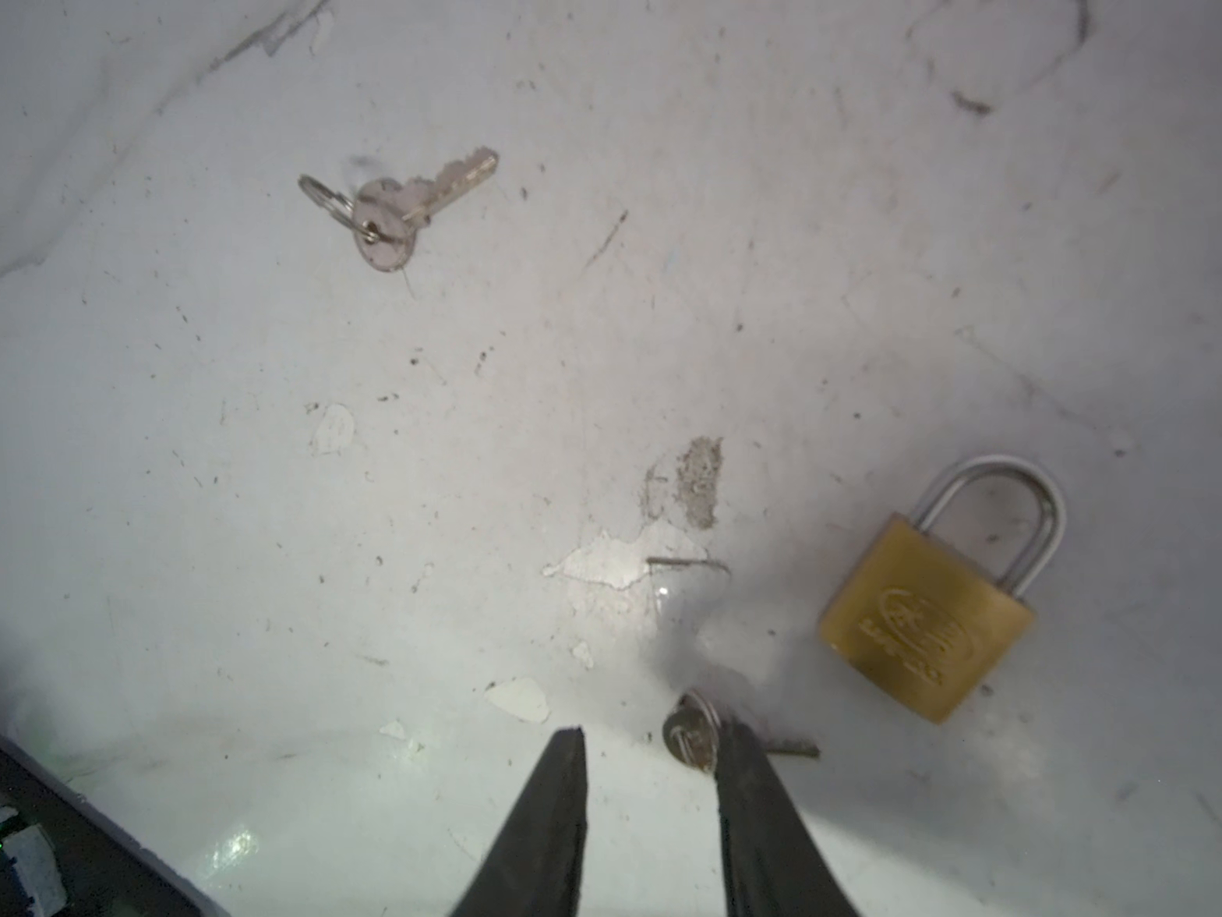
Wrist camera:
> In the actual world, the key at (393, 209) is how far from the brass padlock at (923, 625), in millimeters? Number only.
141
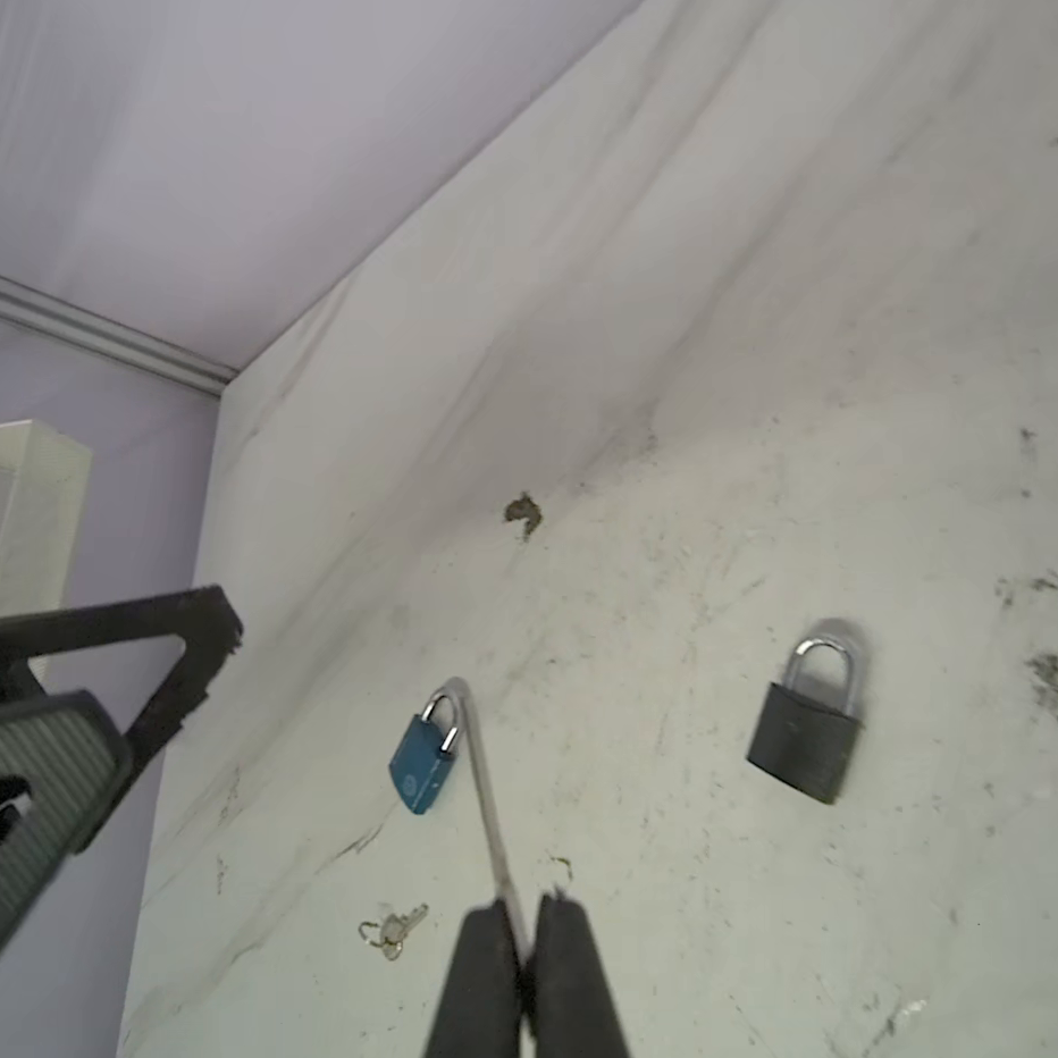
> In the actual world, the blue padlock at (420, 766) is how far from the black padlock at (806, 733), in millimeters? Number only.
222
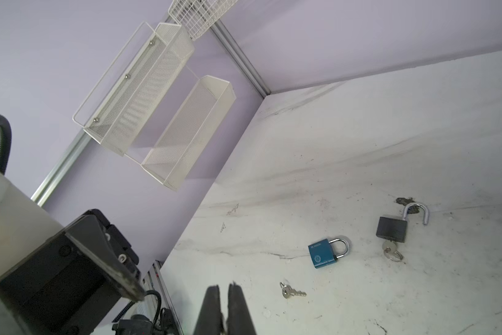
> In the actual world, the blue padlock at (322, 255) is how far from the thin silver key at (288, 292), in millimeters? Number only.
88
